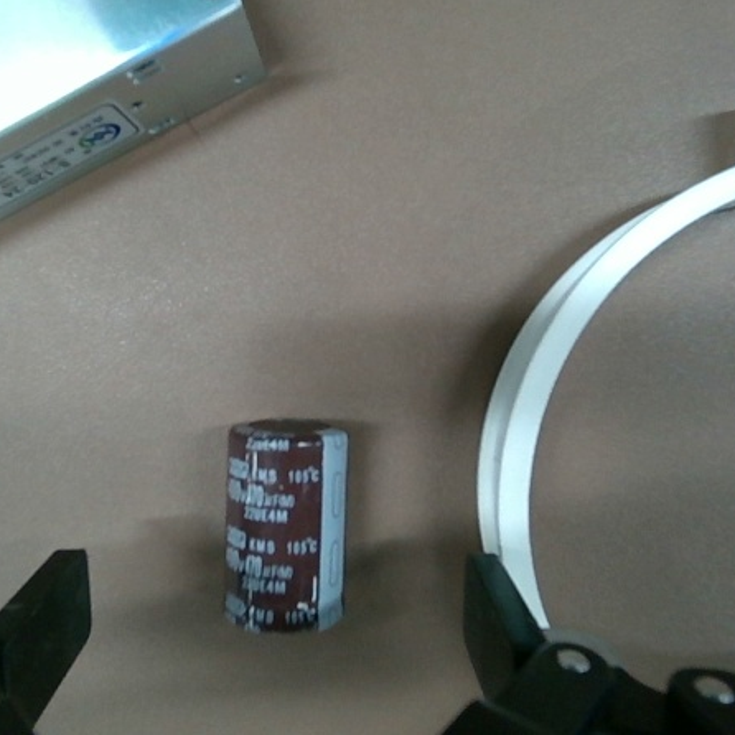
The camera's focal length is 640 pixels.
(1) What planar nudge makes the fingers point straight at the dark brown electrolytic capacitor?
Solution: Right: 3 millimeters / up: 23 millimeters
